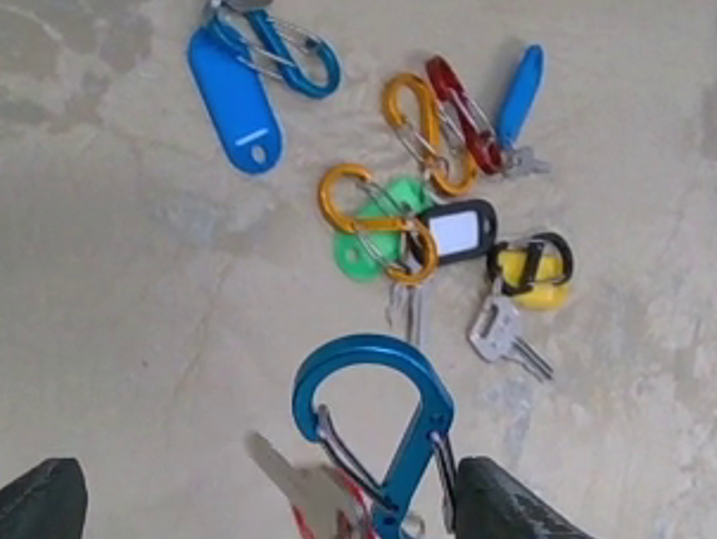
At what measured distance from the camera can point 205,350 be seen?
281 millimetres

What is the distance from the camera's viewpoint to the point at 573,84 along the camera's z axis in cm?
41.2

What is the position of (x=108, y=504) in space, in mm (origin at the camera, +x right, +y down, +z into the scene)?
(-71, 67, 256)

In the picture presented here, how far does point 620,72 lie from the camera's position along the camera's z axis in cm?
43.6

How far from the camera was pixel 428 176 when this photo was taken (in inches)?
13.58

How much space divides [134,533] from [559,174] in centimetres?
23.7

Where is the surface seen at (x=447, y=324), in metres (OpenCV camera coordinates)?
(0.033, 0.021, 0.352)

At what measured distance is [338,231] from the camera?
318mm

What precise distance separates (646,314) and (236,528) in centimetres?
24.1

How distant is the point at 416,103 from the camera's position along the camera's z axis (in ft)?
1.140

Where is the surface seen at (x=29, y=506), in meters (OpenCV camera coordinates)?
(-0.042, 0.030, 0.115)

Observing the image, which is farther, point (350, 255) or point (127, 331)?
point (350, 255)

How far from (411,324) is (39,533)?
22.9cm

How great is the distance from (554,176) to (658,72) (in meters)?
0.102

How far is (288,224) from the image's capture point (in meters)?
0.305

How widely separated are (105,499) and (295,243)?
103 mm

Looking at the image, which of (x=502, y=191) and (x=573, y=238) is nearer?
(x=502, y=191)

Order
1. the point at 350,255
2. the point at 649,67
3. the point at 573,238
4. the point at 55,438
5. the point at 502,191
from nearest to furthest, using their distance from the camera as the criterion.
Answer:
the point at 55,438 < the point at 350,255 < the point at 502,191 < the point at 573,238 < the point at 649,67

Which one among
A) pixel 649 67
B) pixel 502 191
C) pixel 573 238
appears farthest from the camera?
pixel 649 67

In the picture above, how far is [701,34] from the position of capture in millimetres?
486

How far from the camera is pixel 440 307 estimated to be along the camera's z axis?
349 millimetres

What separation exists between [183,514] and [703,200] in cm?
32.6
